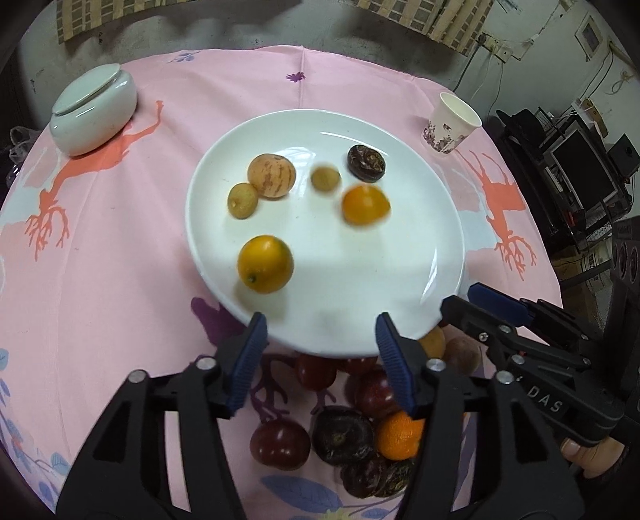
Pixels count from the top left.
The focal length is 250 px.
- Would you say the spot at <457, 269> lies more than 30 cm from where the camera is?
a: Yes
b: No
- b
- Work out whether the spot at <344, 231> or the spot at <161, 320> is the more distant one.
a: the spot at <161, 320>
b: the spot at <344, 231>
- b
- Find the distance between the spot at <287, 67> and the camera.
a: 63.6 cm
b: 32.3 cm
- b
